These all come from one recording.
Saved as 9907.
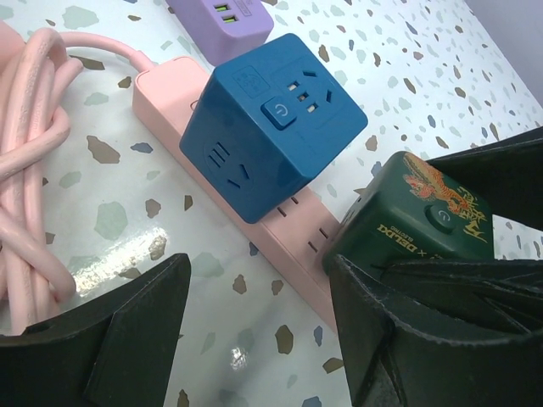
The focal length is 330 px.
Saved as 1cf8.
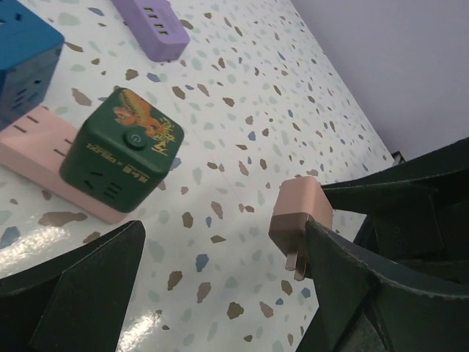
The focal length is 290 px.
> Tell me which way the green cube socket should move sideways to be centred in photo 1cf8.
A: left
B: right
B: right
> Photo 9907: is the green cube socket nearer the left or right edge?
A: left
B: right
B: right
